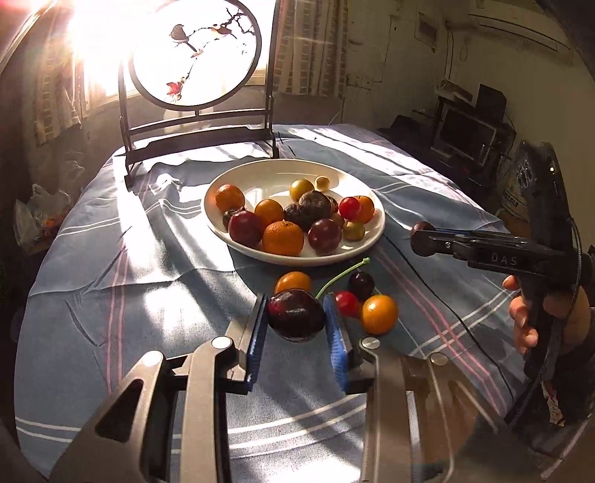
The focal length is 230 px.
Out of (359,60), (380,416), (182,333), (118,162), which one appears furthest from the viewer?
(359,60)

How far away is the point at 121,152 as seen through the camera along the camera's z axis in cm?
48.7

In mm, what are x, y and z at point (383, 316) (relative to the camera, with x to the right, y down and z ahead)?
(78, 64, 185)

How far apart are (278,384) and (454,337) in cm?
19.2

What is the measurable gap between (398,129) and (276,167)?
47.33 inches

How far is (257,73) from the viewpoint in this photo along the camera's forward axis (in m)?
0.925

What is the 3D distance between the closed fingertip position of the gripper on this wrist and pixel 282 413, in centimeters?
9.8

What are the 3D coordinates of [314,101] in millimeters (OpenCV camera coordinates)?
(103, -781, 1081)

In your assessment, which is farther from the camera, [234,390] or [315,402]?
[315,402]

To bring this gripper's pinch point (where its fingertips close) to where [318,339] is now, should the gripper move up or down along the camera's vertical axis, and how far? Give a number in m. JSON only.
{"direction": "down", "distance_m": 0.052}

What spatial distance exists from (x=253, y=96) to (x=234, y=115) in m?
0.727

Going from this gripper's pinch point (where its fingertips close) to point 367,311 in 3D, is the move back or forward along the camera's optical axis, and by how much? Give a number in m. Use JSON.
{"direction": "forward", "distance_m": 0.063}

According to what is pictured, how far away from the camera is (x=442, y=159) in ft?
3.326

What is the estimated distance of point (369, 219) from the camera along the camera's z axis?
31.4 cm

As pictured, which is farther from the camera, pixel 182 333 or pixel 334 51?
pixel 334 51

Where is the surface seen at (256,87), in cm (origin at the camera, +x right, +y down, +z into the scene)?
(-20.4, -81.4, 97.5)

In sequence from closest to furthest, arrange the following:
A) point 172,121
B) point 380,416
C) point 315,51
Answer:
point 380,416
point 172,121
point 315,51

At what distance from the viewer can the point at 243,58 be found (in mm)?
387

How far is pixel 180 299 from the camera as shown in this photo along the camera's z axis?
0.691 feet

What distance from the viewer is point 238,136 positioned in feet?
1.639

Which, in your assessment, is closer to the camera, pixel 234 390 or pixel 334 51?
pixel 234 390

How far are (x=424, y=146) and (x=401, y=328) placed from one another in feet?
4.250

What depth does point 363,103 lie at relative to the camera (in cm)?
121.9

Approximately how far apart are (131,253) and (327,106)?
125.8 centimetres

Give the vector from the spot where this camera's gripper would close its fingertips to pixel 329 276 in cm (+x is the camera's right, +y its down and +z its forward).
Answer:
(3.9, 0.2, 12.4)

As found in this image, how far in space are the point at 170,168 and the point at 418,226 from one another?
47.1 centimetres

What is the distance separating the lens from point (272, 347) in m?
0.185
